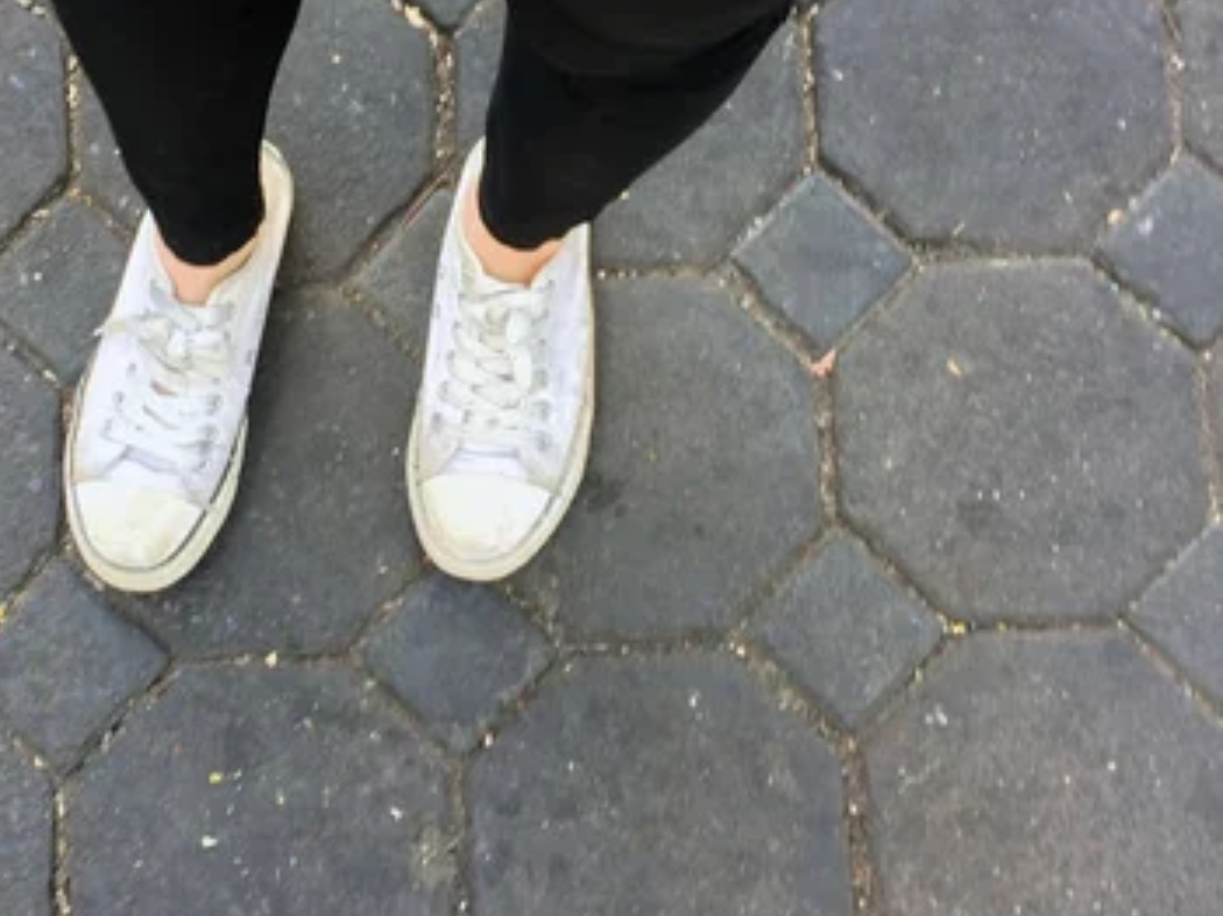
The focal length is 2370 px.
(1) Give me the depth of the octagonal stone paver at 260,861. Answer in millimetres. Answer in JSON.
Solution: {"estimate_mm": 1243}
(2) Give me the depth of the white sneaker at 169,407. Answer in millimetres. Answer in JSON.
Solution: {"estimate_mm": 1257}
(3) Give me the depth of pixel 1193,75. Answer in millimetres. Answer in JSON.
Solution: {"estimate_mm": 1389}
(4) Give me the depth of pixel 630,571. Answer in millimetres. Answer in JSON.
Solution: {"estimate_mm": 1291}
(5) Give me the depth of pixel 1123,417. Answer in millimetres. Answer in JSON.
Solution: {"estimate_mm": 1328}
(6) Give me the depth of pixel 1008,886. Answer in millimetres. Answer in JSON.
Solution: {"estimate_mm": 1254}
